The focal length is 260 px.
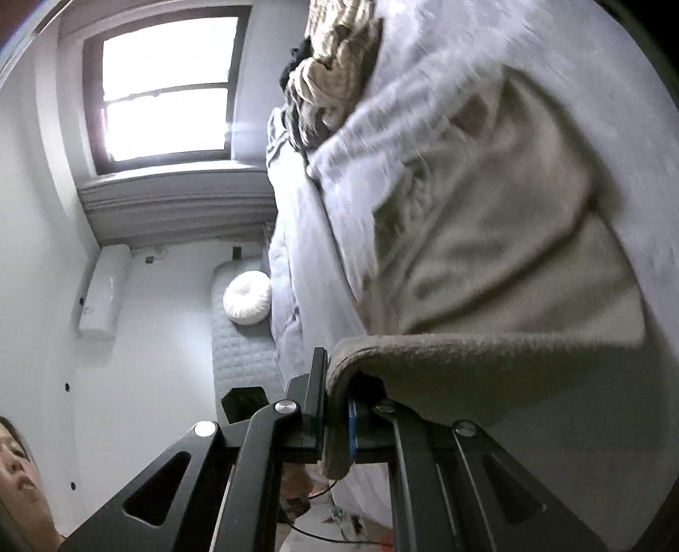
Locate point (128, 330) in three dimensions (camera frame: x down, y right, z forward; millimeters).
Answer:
(317, -1584, 1532)

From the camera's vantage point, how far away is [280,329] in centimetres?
142.2

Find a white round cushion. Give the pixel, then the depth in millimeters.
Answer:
(247,298), 1608 millimeters

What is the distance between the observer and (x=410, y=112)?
305mm

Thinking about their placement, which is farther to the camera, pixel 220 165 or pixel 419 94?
pixel 220 165

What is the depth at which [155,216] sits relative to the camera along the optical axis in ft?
5.873

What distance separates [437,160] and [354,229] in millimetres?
287

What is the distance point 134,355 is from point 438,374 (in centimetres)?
206.3

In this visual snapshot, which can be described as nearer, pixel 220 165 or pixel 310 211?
pixel 310 211

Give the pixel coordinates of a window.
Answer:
(166, 89)

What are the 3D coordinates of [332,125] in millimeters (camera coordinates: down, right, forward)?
(-407, -5, 561)

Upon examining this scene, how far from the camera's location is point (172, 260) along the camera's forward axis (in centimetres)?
201.5

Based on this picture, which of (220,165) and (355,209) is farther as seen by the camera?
(220,165)

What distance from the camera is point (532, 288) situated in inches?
7.30

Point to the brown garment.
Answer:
(488,263)

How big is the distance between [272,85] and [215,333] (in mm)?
1768

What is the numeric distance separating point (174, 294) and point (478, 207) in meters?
2.160

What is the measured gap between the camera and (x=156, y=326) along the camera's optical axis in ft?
5.341

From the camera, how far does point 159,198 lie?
5.453ft

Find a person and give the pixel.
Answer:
[17, 476]

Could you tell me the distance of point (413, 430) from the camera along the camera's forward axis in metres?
0.064
